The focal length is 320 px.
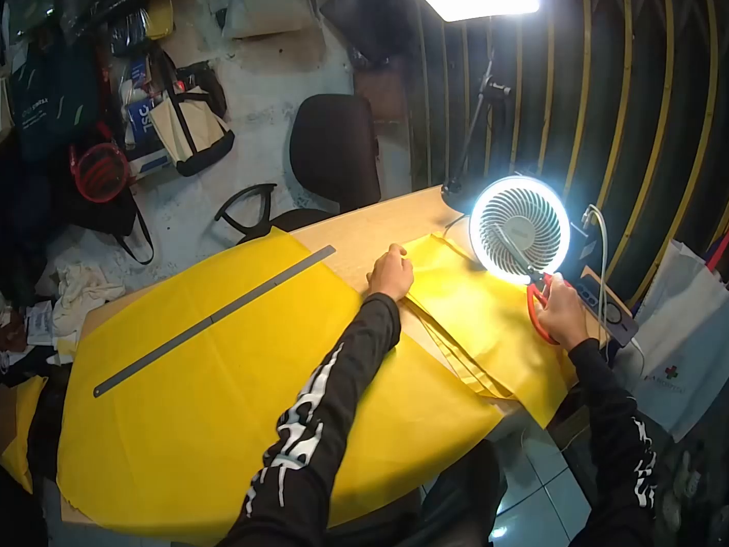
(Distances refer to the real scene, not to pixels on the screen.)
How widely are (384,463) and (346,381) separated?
0.461 feet

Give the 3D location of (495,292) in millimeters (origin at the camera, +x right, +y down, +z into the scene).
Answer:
(231, 32, 523)

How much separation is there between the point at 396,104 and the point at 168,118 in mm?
871

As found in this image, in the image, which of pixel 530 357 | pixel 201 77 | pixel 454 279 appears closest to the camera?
pixel 530 357

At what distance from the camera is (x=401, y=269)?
0.510 metres

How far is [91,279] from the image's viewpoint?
1097 millimetres

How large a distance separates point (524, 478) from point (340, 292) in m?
0.969

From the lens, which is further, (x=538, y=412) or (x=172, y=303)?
(x=172, y=303)

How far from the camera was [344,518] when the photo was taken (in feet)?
1.168

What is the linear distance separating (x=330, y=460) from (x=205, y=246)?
1387 millimetres

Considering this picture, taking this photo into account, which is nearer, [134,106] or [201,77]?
[134,106]

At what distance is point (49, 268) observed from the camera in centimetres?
95.8

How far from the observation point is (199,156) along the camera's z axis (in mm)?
949

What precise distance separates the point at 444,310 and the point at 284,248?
38.3cm

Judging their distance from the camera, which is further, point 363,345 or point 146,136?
point 146,136

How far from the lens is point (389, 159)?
1338 millimetres

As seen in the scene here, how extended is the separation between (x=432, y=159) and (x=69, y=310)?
178.8 cm

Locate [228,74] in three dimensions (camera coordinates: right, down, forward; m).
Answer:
(-0.491, -0.754, 0.932)

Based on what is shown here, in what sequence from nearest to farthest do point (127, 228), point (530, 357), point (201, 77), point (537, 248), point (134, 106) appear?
1. point (530, 357)
2. point (537, 248)
3. point (134, 106)
4. point (201, 77)
5. point (127, 228)

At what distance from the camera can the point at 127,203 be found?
3.262ft

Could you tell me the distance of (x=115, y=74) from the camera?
67.2 centimetres

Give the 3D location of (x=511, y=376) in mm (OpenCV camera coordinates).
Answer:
(222, 150, 417)

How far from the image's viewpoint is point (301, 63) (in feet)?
3.419
